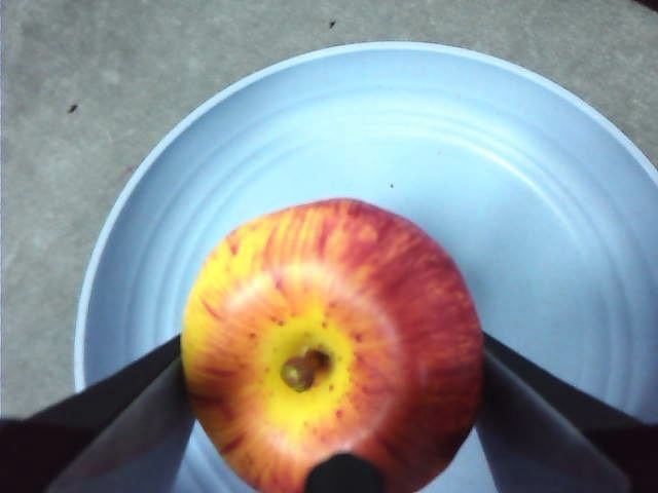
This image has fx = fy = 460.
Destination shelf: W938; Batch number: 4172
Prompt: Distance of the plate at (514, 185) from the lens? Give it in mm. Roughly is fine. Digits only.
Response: 174

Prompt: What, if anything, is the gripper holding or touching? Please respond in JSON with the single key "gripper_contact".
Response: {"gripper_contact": "apple"}

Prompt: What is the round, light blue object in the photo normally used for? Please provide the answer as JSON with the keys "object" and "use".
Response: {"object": "plate", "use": "holding or serving food"}

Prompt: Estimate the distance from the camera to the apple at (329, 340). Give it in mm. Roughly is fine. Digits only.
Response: 88

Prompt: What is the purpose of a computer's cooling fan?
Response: A cooling fan moves air through a computer to carry heat away from its components.

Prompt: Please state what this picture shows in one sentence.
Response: The picture shows a red and yellow apple between the dark jaws of a gripper, above a light blue plate on a grey surface.

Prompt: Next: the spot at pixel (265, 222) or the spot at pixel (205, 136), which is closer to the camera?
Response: spot at pixel (265, 222)

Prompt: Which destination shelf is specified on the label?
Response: Shelf W938

